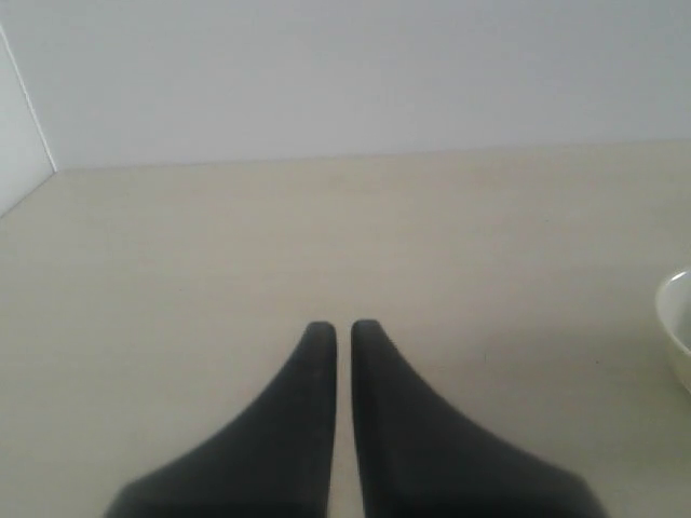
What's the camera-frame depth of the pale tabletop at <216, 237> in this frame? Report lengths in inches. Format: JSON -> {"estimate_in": 21.0}
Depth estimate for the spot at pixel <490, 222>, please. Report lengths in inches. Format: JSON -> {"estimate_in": 20.5}
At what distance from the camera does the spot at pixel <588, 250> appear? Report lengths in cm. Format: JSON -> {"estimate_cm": 47.0}
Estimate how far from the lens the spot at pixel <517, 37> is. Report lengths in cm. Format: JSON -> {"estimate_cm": 58.9}
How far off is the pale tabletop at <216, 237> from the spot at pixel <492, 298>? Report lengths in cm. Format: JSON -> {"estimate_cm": 27.4}
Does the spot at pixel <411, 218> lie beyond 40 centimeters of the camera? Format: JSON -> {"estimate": true}
